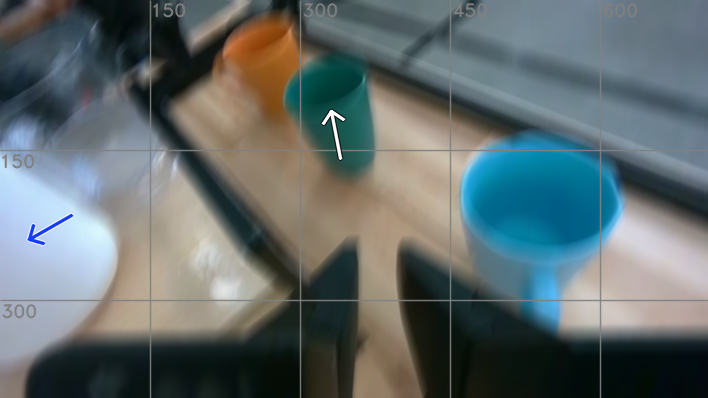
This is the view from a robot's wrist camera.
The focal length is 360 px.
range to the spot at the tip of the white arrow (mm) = 303
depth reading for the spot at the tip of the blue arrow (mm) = 144
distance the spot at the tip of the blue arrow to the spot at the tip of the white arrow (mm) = 214
